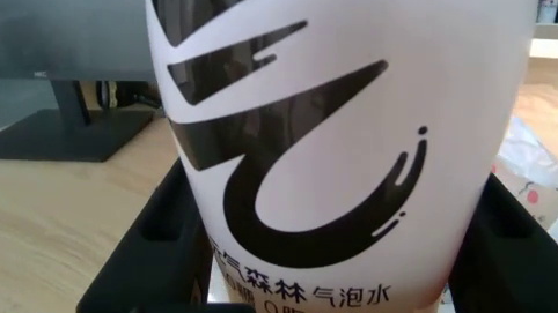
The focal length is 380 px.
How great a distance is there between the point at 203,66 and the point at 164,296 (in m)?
0.041

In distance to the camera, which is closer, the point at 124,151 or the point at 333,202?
the point at 333,202

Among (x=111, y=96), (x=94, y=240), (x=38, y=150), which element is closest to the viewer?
(x=94, y=240)

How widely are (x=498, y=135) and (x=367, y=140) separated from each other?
0.028 meters

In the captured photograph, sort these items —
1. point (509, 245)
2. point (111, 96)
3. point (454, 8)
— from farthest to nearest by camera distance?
point (111, 96)
point (509, 245)
point (454, 8)

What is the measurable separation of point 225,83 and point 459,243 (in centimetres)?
6.0

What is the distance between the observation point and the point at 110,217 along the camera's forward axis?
17.25 inches

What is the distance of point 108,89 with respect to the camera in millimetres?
735

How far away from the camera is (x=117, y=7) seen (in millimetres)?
556

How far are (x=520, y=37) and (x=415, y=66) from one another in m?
0.020

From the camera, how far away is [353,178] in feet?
0.207

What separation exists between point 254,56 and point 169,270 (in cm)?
4.4

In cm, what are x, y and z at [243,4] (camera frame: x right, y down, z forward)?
(-0.5, -2.2, 5.4)

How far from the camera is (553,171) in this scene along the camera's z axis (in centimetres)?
30.7

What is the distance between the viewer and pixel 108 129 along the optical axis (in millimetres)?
650

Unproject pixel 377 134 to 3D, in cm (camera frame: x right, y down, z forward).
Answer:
(1.6, -0.4, 5.9)

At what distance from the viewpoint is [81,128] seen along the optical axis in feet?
2.158

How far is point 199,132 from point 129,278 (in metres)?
0.030

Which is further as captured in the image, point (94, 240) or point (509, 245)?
point (94, 240)

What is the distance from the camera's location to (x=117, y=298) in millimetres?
68

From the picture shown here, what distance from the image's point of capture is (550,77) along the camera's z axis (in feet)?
1.509

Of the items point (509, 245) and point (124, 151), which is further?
point (124, 151)

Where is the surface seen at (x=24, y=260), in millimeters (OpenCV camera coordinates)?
(-245, 100, 379)
